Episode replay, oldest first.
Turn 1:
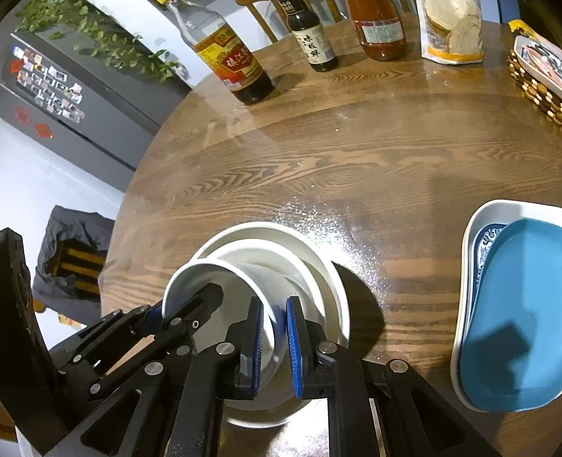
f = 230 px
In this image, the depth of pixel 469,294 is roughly 111 mm.
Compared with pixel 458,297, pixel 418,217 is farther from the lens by 37 mm.
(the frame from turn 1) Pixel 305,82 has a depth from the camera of 301 mm.
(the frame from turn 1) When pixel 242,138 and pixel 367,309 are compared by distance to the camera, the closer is pixel 367,309.
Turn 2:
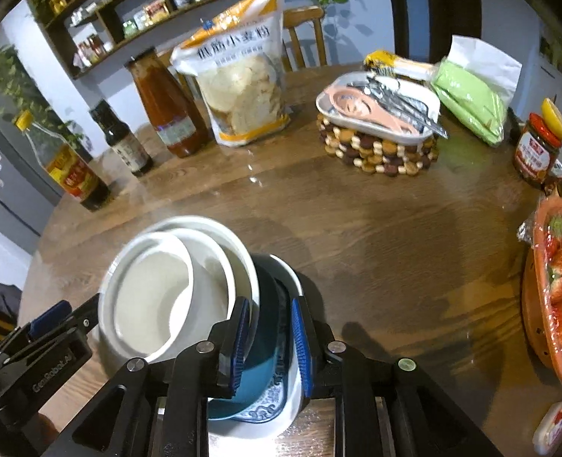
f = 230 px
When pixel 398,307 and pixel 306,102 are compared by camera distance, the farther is pixel 306,102.
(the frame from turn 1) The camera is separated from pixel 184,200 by 316 mm.
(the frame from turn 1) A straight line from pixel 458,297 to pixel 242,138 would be 310 mm long.
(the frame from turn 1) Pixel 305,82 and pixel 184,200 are 251 mm apart.
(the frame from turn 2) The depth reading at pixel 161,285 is 157 mm.
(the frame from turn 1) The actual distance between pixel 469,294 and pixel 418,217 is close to 76 mm.
